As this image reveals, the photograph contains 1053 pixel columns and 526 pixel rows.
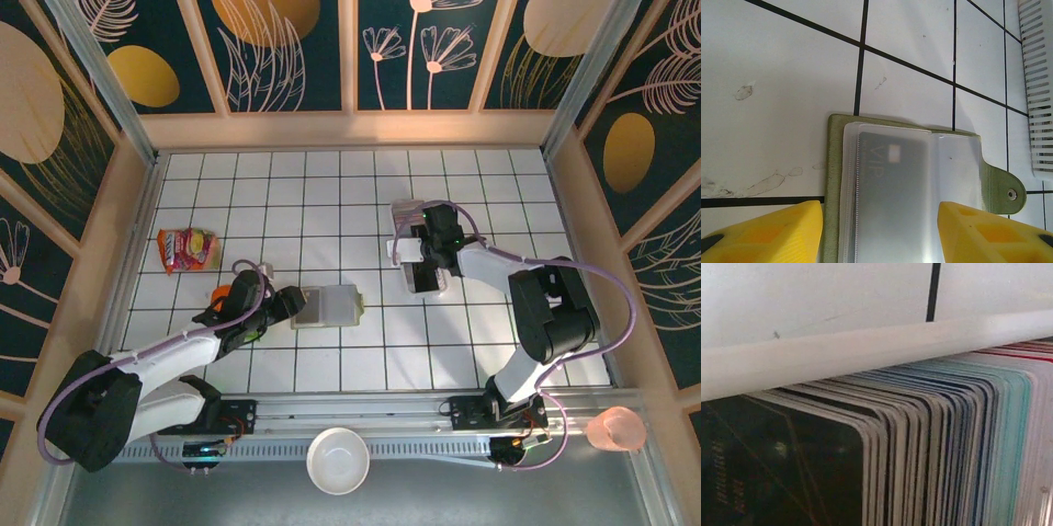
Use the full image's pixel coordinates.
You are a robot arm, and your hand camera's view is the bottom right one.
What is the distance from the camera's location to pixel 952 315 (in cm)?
16.1

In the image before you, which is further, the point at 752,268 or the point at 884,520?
the point at 752,268

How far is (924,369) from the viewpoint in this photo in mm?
108

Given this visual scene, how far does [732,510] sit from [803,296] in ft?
0.20

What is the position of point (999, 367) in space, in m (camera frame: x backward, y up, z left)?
(-0.109, 0.007, -0.030)

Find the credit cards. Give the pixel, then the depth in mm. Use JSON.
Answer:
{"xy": [941, 492], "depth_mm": 85}

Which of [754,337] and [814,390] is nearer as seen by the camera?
[814,390]

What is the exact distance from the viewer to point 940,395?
8.5 centimetres

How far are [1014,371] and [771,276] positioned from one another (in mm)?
66

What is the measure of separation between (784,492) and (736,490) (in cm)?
1.6

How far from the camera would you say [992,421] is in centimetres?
9.3

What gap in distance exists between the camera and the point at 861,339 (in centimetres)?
9.7

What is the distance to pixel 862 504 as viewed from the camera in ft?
0.23

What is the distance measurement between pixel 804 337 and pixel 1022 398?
0.06m

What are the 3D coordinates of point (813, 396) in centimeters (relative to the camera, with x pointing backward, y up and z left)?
(-8.4, 0.0, 1.2)

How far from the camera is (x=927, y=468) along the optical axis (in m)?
0.08

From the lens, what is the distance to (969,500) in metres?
0.09

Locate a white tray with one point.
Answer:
[777, 366]

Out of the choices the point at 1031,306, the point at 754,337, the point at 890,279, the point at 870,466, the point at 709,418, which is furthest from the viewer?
the point at 1031,306
